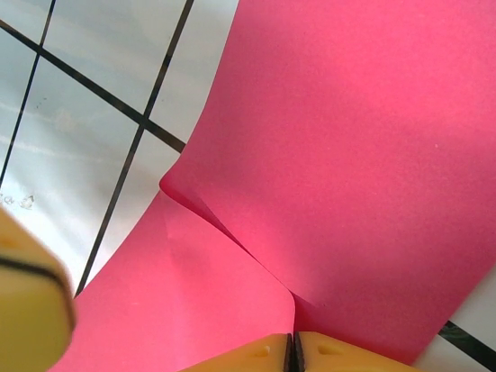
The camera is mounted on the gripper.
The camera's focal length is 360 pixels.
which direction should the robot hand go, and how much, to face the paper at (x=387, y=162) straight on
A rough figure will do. 22 mm right and 46 mm up should do it.
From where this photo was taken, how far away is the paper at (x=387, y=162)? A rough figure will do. It's 86 mm away.
